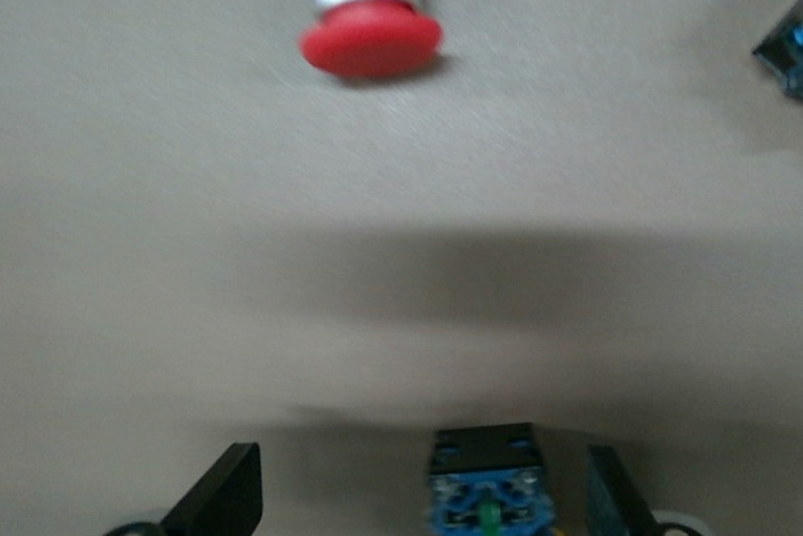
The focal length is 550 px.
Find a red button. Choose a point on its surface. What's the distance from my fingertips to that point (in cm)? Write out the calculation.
Where the fingertips would meet: at (424, 457), depth: about 16.4 cm
Red button: at (367, 37), depth: about 14.2 cm
Forward = object depth - fingertip depth = 14.2 - 16.4 = -2.2 cm
Right of the fingertips: about -1.3 cm
Down from the fingertips: about -11.7 cm
Distance = sqrt(forward^2 + right^2 + down^2) = sqrt((-2.2)^2 + (-1.3)^2 + (-11.7)^2) = 12.0 cm
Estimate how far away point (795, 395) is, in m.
0.178
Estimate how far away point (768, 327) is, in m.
0.175
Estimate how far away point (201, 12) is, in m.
0.167
